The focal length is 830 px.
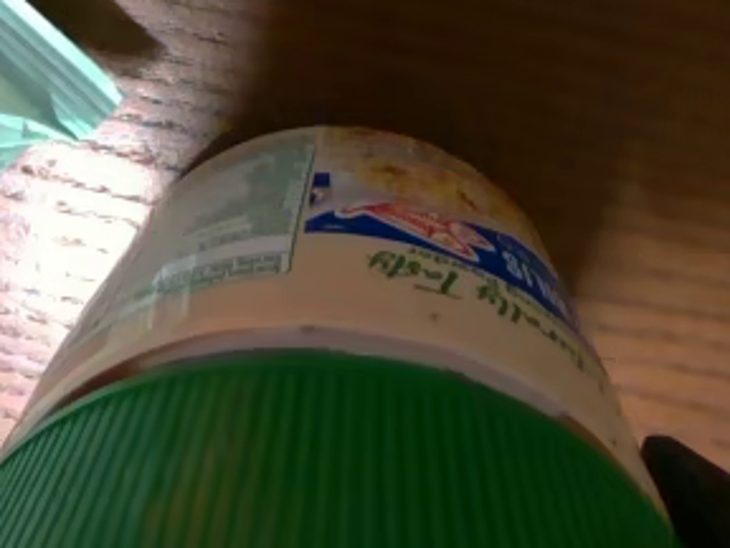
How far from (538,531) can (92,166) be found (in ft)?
0.28

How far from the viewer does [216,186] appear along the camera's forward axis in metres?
0.11

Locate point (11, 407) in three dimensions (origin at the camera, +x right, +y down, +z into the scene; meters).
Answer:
(-0.061, 0.023, 0.140)

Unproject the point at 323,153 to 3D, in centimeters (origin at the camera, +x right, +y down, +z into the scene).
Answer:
(-0.6, -1.6, 10.7)

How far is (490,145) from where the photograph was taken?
11.9 centimetres

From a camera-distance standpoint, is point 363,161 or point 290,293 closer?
point 290,293

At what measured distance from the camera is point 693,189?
12.1 centimetres

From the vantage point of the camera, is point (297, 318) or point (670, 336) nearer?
point (297, 318)

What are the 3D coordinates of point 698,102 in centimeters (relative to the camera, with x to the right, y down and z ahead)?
(4.6, -2.4, 11.6)

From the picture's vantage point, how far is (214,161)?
116 millimetres

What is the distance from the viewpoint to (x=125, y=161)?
0.393 feet

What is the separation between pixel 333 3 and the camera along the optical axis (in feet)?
0.36

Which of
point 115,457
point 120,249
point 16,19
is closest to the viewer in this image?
point 115,457

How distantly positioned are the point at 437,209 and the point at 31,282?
2.74 inches

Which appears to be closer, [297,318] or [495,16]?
[297,318]

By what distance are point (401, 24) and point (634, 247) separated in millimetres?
48

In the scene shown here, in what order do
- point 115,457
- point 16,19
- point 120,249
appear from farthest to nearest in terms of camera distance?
point 120,249 > point 16,19 > point 115,457

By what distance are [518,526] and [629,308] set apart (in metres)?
0.07

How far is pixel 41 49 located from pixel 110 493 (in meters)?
0.06

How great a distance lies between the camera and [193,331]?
7.7 centimetres

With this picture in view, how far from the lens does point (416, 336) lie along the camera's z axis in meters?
0.08

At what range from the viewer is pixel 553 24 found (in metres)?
0.11

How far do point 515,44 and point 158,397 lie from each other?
0.232ft
